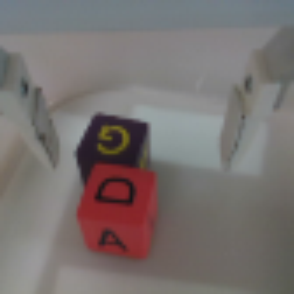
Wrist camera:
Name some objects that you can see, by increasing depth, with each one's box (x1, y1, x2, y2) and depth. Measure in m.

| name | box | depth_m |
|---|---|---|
| red letter cube | [77, 164, 158, 259] | 0.183 |
| dark purple letter cube | [77, 112, 150, 182] | 0.213 |
| white tray | [0, 88, 294, 294] | 0.217 |

